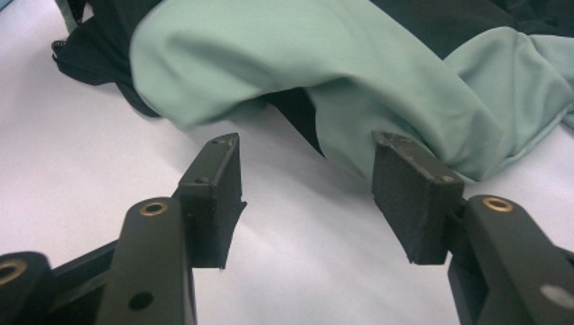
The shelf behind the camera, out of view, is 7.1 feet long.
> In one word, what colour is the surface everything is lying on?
White
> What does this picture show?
A black robot gripper is open in front of a crumpled piece of mint-green and black fabric on a white surface.
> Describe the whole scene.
Two black gripper fingers reach in from the bottom of the view, with a gap between them. Beyond them, mint-green and black fabric lies crumpled across the top of a plain white surface.
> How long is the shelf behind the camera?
7.1 feet long
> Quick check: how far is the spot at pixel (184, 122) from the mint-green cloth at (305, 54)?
That's roughly 6.6 cm.
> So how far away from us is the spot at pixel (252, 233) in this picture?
Depth: 16.9 cm.
